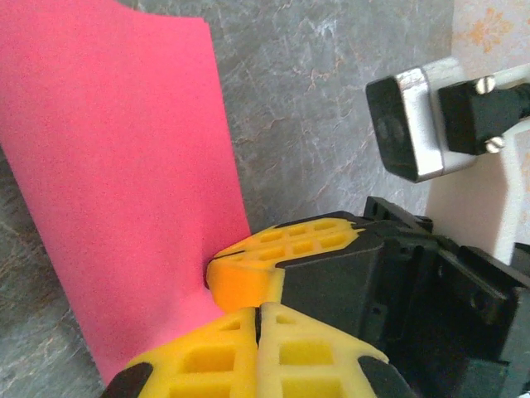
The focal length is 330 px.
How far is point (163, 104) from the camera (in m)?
0.12
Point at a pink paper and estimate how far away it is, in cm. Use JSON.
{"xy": [114, 137], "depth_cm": 10.3}
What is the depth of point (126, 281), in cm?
11.0
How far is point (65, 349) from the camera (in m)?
0.10
